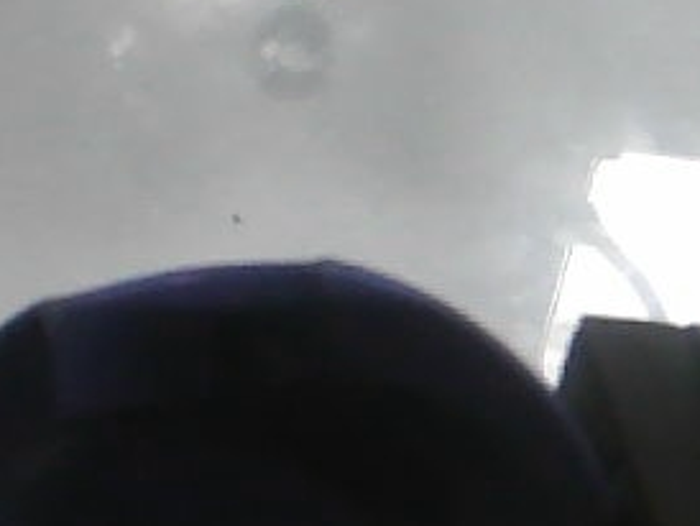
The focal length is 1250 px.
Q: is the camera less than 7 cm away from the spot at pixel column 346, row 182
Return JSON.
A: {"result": false}
